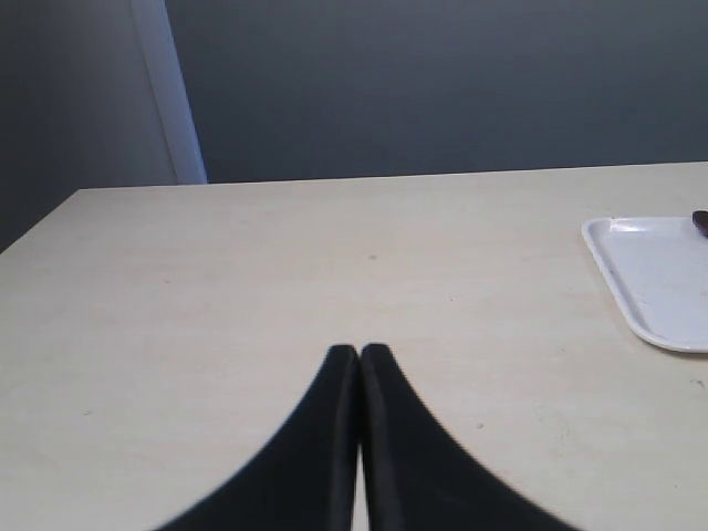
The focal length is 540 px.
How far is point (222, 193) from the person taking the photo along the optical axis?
2.406ft

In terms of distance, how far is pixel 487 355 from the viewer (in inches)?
16.25

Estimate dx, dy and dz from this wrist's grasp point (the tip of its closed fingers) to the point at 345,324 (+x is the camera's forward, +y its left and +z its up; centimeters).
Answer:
(33.9, 0.7, -3.9)

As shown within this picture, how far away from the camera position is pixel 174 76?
0.883 metres

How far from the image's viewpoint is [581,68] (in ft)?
2.641

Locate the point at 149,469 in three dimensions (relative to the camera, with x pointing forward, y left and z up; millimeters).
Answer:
(347, 128, -144)

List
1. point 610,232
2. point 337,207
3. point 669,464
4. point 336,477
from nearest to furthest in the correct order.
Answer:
point 336,477 → point 669,464 → point 610,232 → point 337,207

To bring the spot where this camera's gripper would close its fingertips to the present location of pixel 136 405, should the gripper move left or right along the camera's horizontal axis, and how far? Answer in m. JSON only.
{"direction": "left", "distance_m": 0.158}

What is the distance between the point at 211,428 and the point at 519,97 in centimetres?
67.5

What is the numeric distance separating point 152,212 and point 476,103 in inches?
19.80

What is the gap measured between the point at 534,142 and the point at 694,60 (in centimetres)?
23.7

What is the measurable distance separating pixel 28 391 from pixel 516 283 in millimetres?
409

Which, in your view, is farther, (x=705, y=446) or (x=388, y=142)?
(x=388, y=142)

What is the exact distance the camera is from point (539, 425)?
352 mm

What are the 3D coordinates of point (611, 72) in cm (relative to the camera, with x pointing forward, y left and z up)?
(80.3, -37.8, 24.6)

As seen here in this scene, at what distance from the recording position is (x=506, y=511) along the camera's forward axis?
0.199 ft

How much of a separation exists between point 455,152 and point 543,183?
0.234 meters

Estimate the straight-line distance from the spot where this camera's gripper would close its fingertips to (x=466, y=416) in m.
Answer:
0.268

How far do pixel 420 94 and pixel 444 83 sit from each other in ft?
0.126

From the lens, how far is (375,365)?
0.345 ft

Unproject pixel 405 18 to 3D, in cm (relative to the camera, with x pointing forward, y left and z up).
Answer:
(80.3, -7.8, 32.7)

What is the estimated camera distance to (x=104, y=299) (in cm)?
52.6

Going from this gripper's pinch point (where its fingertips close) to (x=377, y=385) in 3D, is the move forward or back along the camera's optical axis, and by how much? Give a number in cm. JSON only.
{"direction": "back", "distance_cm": 2.3}

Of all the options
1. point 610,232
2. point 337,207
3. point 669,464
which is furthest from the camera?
point 337,207

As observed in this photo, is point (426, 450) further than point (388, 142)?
No

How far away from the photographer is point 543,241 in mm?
552

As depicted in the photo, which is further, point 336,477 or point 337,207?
point 337,207
